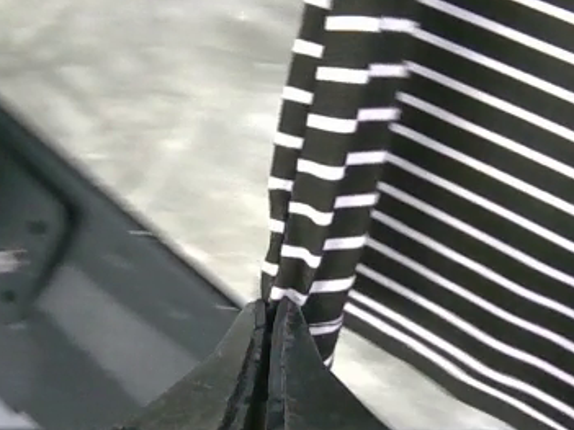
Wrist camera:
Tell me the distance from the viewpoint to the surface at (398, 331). 22 centimeters
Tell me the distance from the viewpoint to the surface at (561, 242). 19 centimeters
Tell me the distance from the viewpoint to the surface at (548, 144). 19 centimeters
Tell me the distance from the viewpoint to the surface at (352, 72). 18 centimeters
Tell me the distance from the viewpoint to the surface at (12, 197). 28 centimeters
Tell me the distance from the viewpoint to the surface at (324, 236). 19 centimeters
